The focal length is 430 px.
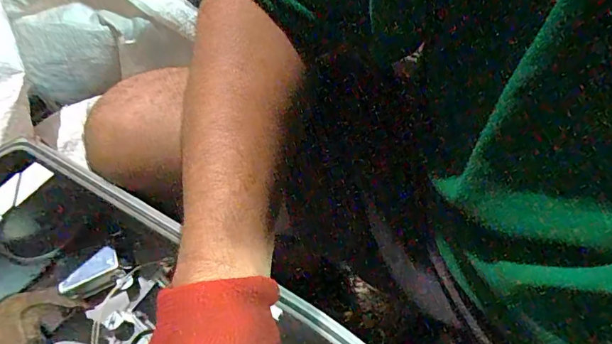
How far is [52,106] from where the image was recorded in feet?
1.892

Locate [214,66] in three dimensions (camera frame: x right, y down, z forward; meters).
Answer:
(-0.060, -0.069, 0.283)

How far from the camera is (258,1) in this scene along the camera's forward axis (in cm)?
29.4

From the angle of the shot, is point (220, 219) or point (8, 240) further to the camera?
point (8, 240)

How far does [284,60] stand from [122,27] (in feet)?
1.173

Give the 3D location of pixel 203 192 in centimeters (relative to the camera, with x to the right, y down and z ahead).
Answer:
(-5.7, 1.2, 23.8)

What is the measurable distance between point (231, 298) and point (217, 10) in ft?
0.646

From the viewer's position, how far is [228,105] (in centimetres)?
26.8

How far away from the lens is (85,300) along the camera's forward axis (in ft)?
1.347

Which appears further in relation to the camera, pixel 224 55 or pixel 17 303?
pixel 17 303

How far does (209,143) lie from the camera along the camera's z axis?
0.259 metres

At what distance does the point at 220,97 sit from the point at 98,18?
0.384 metres

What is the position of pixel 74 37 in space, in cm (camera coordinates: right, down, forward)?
(-30.4, -17.7, 56.6)

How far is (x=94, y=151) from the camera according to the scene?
354 millimetres

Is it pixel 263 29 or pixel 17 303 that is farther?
pixel 17 303

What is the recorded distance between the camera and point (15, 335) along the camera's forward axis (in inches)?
14.91

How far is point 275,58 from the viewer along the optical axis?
0.967ft

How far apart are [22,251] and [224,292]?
322mm

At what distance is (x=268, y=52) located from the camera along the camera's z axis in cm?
29.3

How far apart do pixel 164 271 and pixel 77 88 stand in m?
0.355

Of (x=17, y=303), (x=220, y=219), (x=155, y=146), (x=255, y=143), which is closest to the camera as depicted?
(x=220, y=219)

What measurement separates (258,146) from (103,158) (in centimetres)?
16.1

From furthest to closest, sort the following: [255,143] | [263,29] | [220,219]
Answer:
[263,29] > [255,143] > [220,219]
